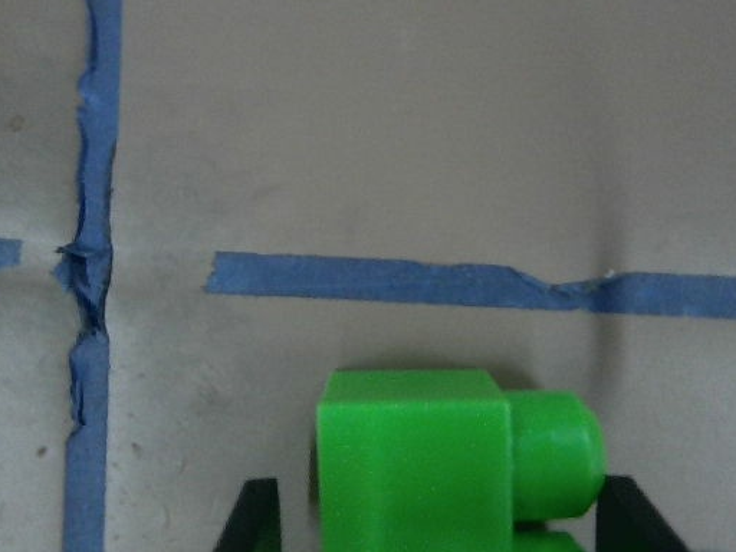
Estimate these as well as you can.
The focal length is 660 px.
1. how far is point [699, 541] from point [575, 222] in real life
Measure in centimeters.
Just about 8.4 centimeters.
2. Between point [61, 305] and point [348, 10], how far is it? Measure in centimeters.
About 10.0 centimeters.
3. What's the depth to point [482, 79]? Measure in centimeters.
Point [482, 79] sits about 15.7 centimeters away.
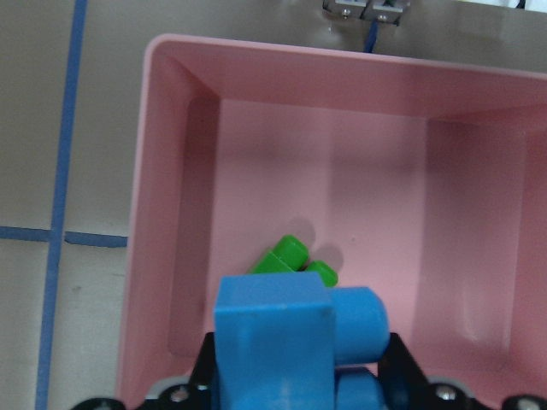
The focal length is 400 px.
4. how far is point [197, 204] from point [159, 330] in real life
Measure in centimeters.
Just about 9.7 centimeters.
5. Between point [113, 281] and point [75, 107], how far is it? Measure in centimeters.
About 13.9 centimeters.
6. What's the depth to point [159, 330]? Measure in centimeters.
Point [159, 330] sits about 28.7 centimeters away.
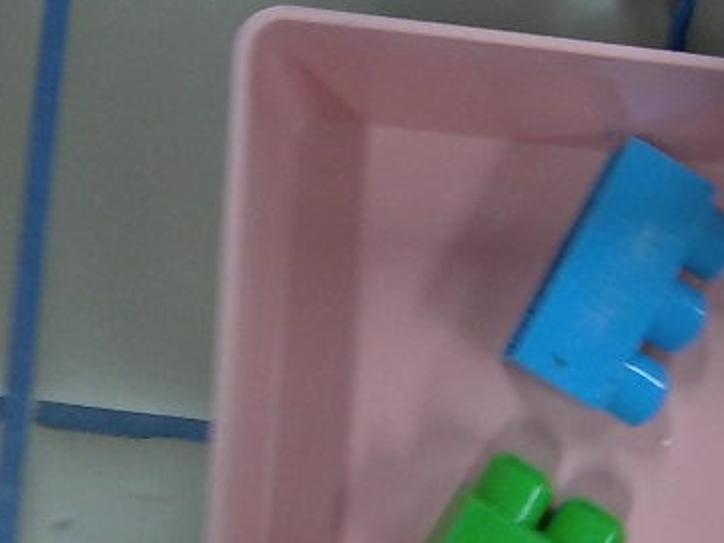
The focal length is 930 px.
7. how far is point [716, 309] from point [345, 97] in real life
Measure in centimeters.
Just about 18.0 centimeters.
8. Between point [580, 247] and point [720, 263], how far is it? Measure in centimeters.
About 6.0 centimeters.
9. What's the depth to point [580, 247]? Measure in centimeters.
Point [580, 247] sits about 35.6 centimeters away.
